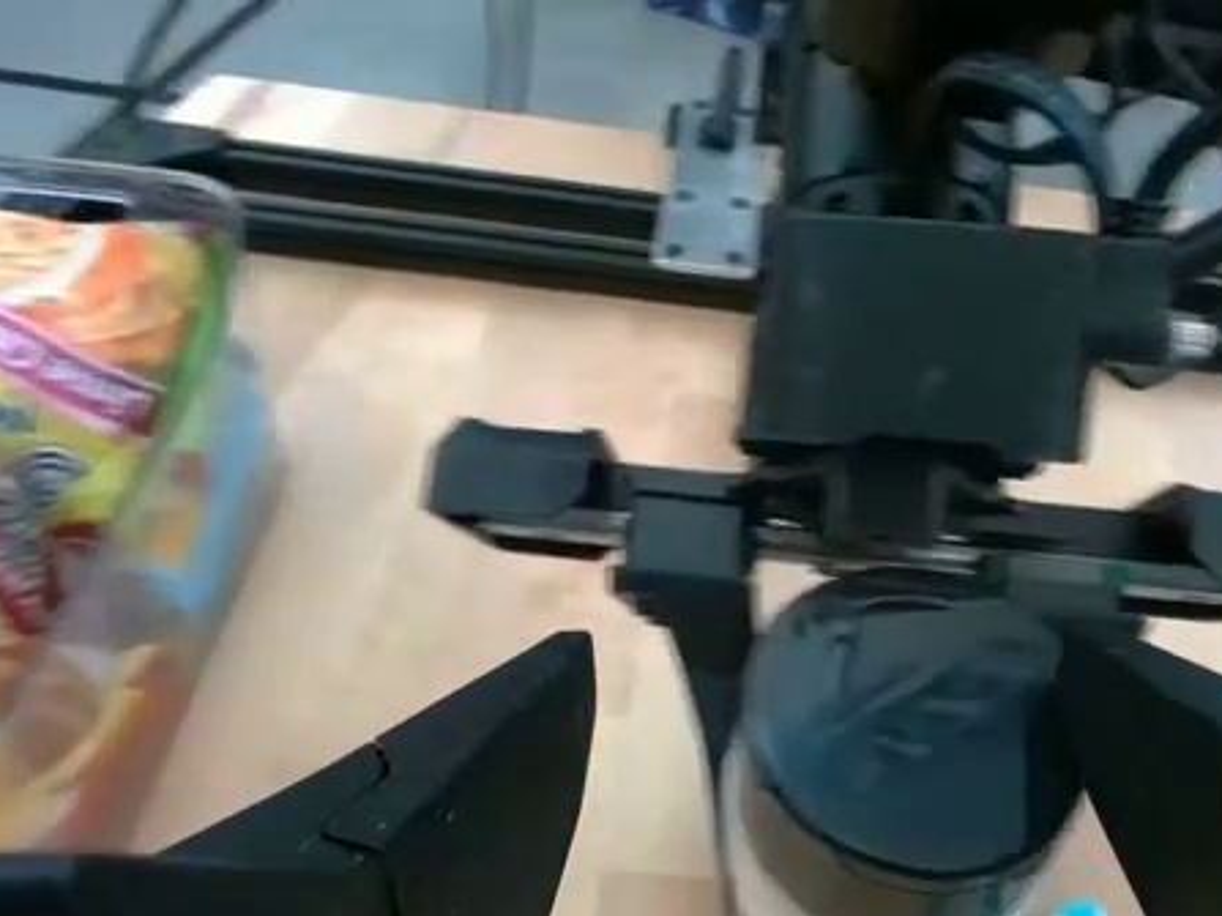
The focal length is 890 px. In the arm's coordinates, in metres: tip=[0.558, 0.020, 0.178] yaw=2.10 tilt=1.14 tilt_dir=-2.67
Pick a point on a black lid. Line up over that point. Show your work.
Black lid: at (903, 725)
Going straight down, the gripper lands at: (823, 659)
Offset right in the picture: about 0.010 m
Offset up in the picture: about -0.009 m
Picture right, in the arm's axes = (cos(yaw), sin(yaw)) = (cos(2.10), sin(2.10)) = (-0.505, 0.863)
Picture up, in the arm's axes = (-sin(yaw), cos(yaw)) = (-0.863, -0.505)
Move = offset right * picture right + offset up * picture up = 0.010 * (-0.505, 0.863) + (-0.009) * (-0.863, -0.505) = (0.003, 0.013) m
Goal = tip + move = (0.558, 0.020) + (0.003, 0.013) = (0.561, 0.033) m
Distance to move = sqrt(0.003^2 + 0.013^2) = 0.013 m
Lined up before the move (within 0.02 m)? 0.013 < 0.02, so yes
